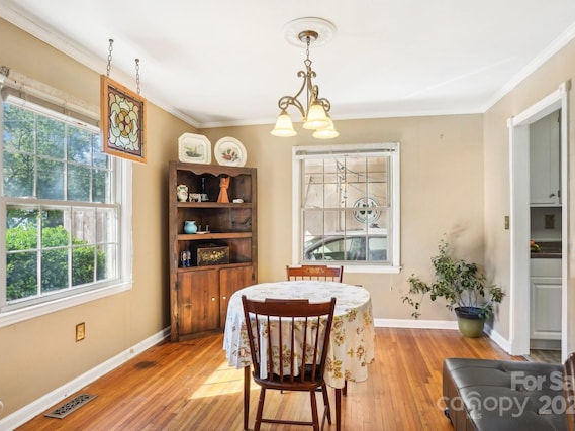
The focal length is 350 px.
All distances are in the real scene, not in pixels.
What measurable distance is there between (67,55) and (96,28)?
0.41 metres

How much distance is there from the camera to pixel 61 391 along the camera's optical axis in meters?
2.52

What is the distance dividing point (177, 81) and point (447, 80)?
248 centimetres

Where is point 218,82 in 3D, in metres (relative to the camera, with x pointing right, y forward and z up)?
(-0.64, 3.27, 1.23)

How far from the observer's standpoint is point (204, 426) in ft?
7.19

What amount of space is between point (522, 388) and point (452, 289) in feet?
6.86

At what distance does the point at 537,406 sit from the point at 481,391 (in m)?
0.23

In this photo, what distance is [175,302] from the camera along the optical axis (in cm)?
369

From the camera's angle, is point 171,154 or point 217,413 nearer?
point 217,413

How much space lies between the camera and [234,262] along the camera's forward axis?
14.2ft

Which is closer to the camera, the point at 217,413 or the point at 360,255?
the point at 217,413

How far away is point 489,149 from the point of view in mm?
3831

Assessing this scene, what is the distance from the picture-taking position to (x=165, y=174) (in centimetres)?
394

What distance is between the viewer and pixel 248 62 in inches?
112

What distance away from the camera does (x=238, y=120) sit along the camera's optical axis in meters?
4.53

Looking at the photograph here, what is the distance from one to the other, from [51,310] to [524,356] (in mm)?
3910

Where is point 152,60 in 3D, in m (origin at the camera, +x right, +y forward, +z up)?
(-1.07, 2.81, 1.23)

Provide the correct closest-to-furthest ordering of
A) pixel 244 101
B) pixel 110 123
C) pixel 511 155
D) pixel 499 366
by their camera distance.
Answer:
1. pixel 499 366
2. pixel 110 123
3. pixel 511 155
4. pixel 244 101

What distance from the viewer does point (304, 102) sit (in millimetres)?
3877

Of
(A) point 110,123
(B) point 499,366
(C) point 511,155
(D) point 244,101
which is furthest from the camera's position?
(D) point 244,101

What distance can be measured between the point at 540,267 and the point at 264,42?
3.14 meters

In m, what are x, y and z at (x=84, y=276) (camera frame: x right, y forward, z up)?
(-1.63, 2.85, -0.49)

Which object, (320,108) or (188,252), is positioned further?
(188,252)
